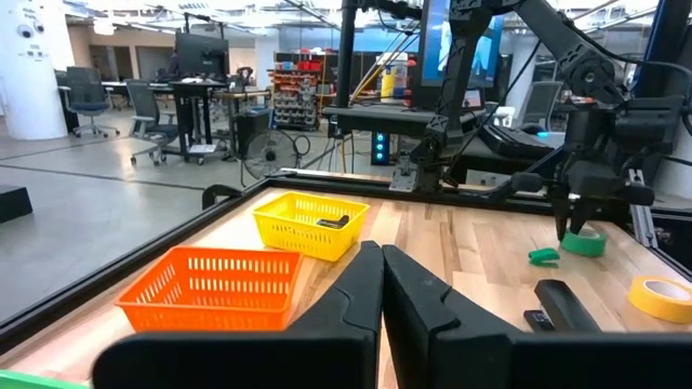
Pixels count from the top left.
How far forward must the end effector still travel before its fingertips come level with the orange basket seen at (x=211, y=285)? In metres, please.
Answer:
0.260 m or so.
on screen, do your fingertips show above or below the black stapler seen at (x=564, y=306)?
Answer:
In the image, the fingertips are above the black stapler seen at (x=564, y=306).
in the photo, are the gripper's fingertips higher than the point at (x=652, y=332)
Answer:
Yes.
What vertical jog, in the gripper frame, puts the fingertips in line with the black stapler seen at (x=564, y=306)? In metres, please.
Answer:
Move the gripper 0.165 m down.
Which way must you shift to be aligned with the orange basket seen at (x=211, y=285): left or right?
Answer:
Easy: left.
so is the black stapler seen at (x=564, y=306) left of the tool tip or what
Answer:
No
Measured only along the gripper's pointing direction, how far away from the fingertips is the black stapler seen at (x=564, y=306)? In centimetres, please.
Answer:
Something like 19.4 cm.
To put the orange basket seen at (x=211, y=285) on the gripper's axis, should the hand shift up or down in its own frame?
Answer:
Go down.
